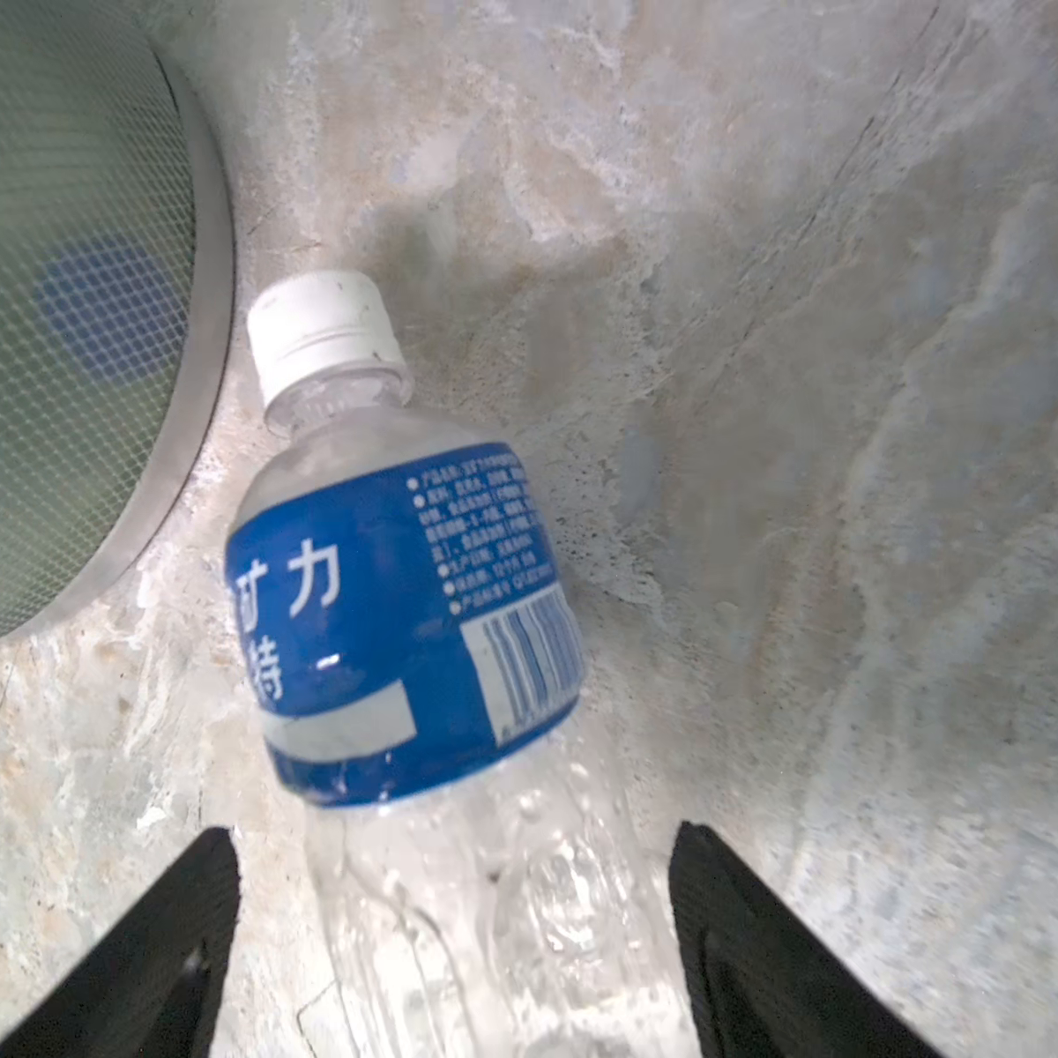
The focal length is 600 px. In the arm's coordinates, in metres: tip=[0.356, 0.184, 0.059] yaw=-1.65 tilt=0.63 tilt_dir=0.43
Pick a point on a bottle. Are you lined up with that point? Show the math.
Bottle: pixel (489, 897)
Going straight down, the gripper lands at: (518, 758)
Gap right in the image ≈ -0.008 m
Gap up in the image ≈ -0.032 m
Image right, in the arm's axes = (cos(yaw), sin(yaw)) = (cos(-1.65), sin(-1.65)) = (-0.079, -0.997)
Image up, in the arm's axes = (-sin(yaw), cos(yaw)) = (0.997, -0.079)
Move = gap right × image right + gap up × image up = -0.008 × (-0.079, -0.997) + (-0.032) × (0.997, -0.079) = (-0.031, 0.011) m
Target = tip + move = (0.356, 0.184) + (-0.031, 0.011) = (0.325, 0.195) m
Length of the move = √((-0.031)² + 0.011²) = 0.033 m
Lined up (within 0.02 m)? 0.033 ≥ 0.02, so no
